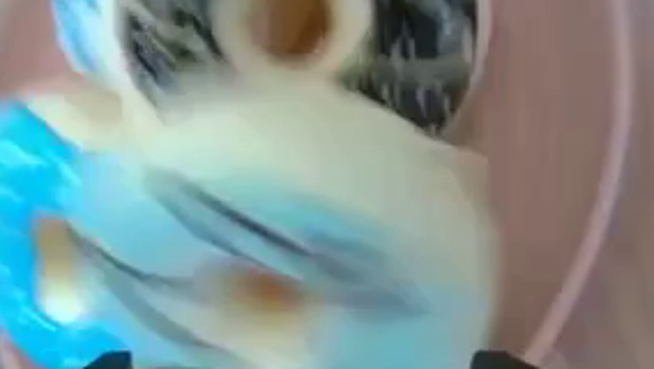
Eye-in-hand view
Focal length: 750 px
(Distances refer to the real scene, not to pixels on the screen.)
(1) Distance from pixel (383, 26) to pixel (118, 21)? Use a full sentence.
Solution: The Euclidean distance from pixel (118, 21) to pixel (383, 26) measures 5.0cm.
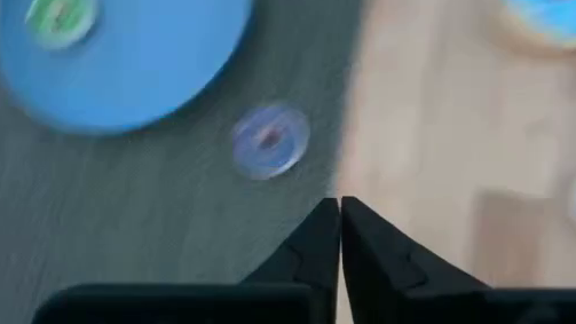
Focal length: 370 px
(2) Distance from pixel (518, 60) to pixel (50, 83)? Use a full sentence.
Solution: The Euclidean distance from pixel (50, 83) to pixel (518, 60) measures 34.8cm.
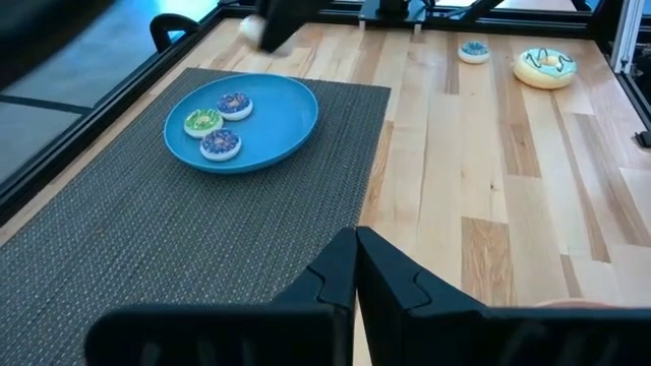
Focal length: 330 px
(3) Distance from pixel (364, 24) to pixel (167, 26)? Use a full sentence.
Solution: The Euclidean distance from pixel (167, 26) to pixel (364, 24) measures 38.5cm.
